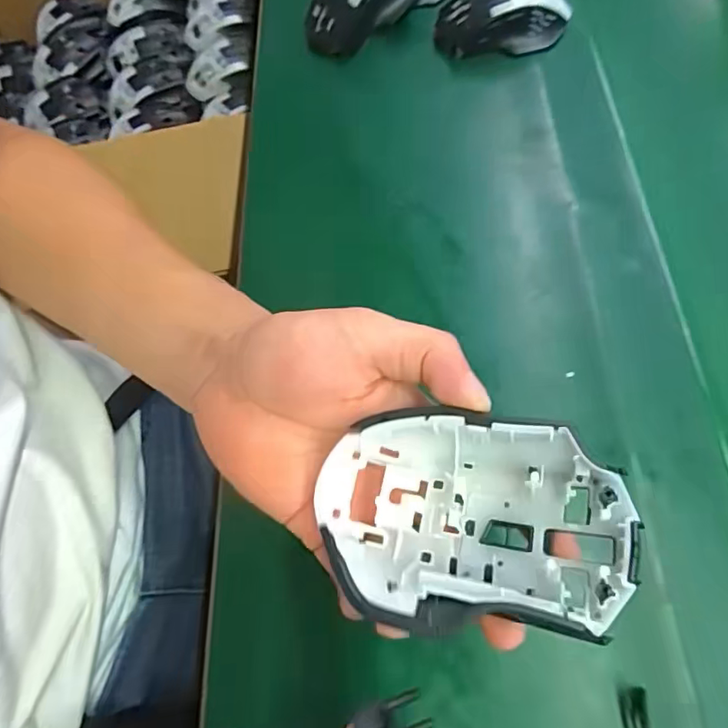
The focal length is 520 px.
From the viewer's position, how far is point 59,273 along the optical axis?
304 millimetres

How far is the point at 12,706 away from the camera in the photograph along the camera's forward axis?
0.291 metres

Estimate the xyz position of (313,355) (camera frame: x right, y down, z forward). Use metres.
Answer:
(-0.019, -0.004, 0.217)

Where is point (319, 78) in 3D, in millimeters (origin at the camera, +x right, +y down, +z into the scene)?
(-40, -268, 469)

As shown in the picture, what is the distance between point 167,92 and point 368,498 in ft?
2.154

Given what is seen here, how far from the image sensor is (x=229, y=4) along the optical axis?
2.289 ft

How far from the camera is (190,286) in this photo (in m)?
0.278

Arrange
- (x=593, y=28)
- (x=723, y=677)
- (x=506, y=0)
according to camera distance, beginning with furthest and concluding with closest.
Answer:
(x=593, y=28) > (x=506, y=0) > (x=723, y=677)

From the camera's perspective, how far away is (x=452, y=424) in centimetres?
21.1

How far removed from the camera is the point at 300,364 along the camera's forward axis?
219 mm

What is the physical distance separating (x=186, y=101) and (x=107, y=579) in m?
0.599

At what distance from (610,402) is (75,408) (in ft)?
1.132

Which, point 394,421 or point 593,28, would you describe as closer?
point 394,421

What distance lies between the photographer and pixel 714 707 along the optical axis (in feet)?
0.859

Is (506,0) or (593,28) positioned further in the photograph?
(593,28)

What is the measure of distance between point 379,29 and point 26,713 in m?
0.526

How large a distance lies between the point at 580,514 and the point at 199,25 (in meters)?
0.800

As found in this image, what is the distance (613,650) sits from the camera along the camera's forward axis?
0.900 feet

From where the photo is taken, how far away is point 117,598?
14.13 inches

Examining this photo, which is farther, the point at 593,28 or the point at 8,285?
the point at 593,28

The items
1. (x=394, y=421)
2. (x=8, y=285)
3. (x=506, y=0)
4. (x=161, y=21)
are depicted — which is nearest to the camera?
(x=394, y=421)

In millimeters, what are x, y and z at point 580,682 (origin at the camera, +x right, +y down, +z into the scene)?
(109, 157, 271)

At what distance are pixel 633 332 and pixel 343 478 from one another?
0.220 meters
